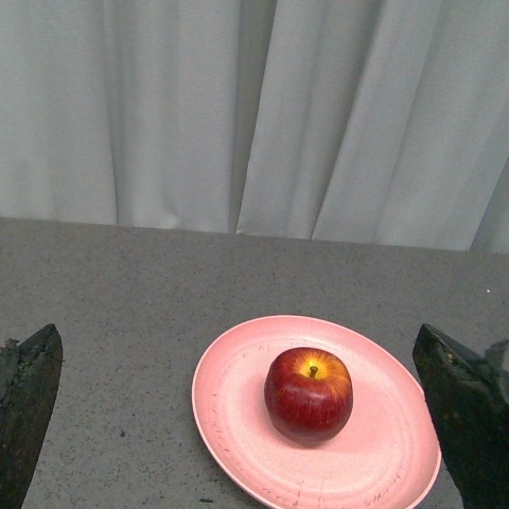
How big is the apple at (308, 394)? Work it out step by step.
Physical span ≈ 7.7 cm
Edge pixels: (308, 347), (308, 437)
Span in the image = 437 − 347 = 90 px
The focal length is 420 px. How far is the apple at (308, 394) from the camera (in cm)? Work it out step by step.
Depth = focal length × physical span / span in the image = 420 × 7.7 / 90 = 35.9 cm
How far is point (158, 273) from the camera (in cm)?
61.2
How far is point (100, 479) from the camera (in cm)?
35.1
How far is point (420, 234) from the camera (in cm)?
70.2
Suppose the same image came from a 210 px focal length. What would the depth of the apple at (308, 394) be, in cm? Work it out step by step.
Depth = focal length × physical span / span in the image = 210 × 7.7 / 90 = 18.0 cm
